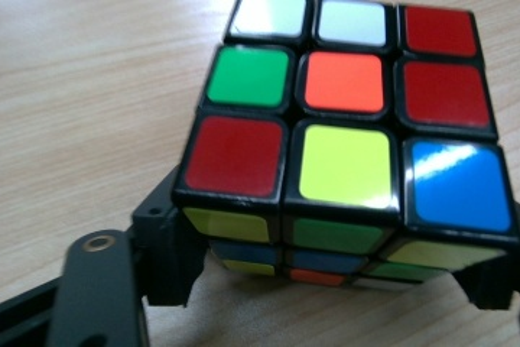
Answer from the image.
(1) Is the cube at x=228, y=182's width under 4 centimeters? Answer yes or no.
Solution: yes
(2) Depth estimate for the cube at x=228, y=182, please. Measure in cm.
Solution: 5 centimeters.
